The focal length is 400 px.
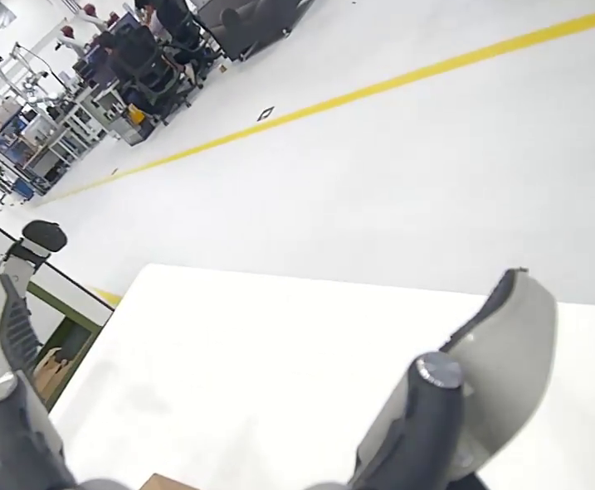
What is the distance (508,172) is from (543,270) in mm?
392

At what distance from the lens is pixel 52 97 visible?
469.5 centimetres

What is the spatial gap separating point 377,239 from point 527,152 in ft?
1.733

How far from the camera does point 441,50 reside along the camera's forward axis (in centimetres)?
197.5

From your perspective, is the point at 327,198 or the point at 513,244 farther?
the point at 327,198

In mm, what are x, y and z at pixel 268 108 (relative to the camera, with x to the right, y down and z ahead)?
(-205, -955, 2703)

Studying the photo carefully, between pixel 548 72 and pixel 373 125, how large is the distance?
68.9cm

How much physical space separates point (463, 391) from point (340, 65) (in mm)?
2684

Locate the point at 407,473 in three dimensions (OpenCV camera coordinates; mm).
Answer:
(19, 38, 68)

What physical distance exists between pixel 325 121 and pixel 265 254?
34.99 inches

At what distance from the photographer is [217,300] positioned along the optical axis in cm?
64.1

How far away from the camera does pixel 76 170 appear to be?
485.9 cm

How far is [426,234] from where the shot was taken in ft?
4.356

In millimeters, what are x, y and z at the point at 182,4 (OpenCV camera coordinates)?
(-1034, -2214, 3412)

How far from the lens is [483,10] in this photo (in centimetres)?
200.0

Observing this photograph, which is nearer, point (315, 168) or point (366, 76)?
point (315, 168)

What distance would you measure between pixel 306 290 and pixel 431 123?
1365 millimetres

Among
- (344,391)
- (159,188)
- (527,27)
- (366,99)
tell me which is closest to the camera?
(344,391)

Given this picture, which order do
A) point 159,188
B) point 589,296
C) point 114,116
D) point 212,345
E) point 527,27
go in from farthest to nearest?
point 114,116, point 159,188, point 527,27, point 589,296, point 212,345

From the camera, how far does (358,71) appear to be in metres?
2.317

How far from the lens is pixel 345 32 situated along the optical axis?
2.784 meters

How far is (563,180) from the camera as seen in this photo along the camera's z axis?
1.170 m

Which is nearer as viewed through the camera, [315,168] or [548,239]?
[548,239]
